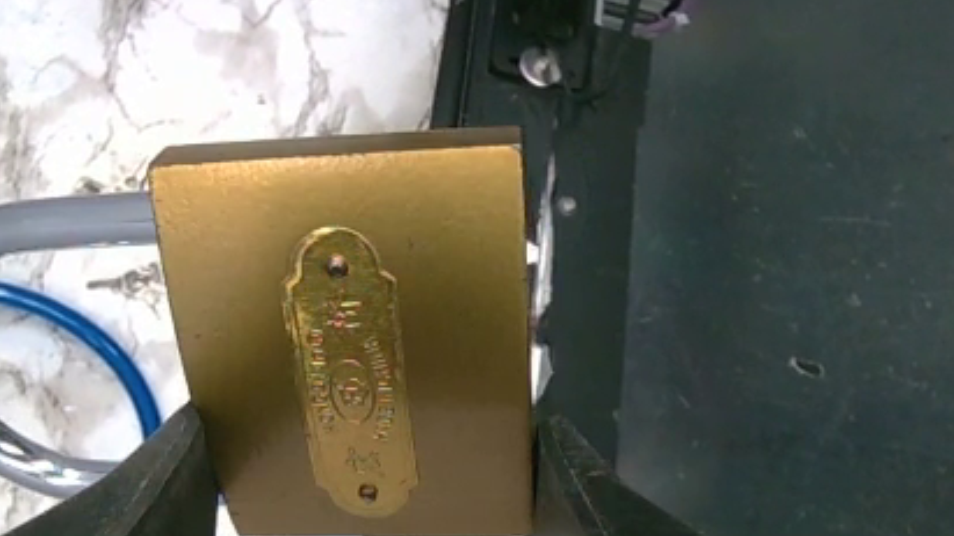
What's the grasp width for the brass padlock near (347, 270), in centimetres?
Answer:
About 5.0 cm.
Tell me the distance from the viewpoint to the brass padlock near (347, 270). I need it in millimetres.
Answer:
Depth: 123 mm.
